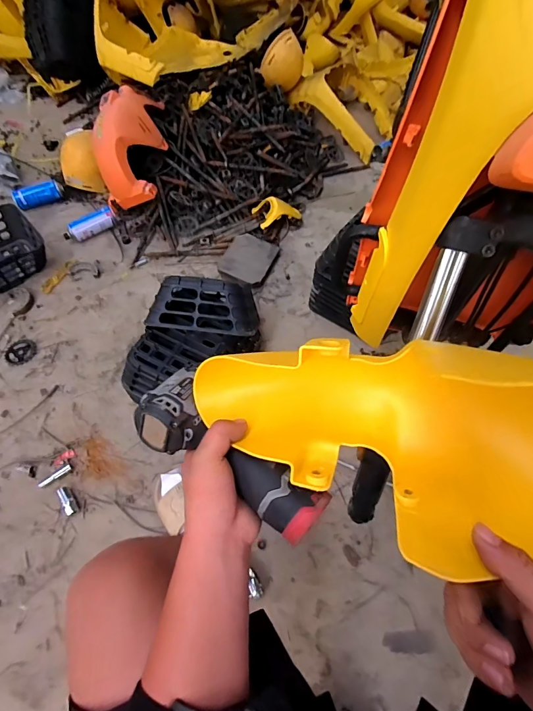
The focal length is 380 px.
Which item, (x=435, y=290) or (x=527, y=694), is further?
(x=435, y=290)

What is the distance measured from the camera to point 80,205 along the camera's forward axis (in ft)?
4.76

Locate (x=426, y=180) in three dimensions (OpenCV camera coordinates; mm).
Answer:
(146, -161, 345)

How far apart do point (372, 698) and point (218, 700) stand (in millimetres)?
677

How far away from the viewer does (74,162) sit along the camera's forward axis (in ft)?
4.66

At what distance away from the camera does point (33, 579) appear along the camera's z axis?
81.2cm

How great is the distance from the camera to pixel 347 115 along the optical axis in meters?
1.66

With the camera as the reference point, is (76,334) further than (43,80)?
No

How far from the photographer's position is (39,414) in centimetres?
100.9

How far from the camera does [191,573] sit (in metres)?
0.31

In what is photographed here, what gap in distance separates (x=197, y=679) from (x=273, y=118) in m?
1.82

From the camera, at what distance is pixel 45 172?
1577 mm

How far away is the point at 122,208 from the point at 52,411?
82.0 cm

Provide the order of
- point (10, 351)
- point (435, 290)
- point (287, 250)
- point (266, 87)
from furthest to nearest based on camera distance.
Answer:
1. point (266, 87)
2. point (287, 250)
3. point (10, 351)
4. point (435, 290)

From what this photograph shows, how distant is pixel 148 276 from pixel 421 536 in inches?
47.34

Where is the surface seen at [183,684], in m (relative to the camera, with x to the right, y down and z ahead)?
(-0.061, 0.245, 0.280)

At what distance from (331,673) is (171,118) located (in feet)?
6.00

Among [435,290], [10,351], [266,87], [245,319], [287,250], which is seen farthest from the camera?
[266,87]

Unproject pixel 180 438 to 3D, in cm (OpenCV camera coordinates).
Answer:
(-8.1, 7.8, 35.4)

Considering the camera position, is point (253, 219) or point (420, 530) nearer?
point (420, 530)

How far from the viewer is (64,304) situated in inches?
47.20

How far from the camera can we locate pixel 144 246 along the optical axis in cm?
135.5

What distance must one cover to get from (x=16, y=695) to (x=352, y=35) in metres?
3.07
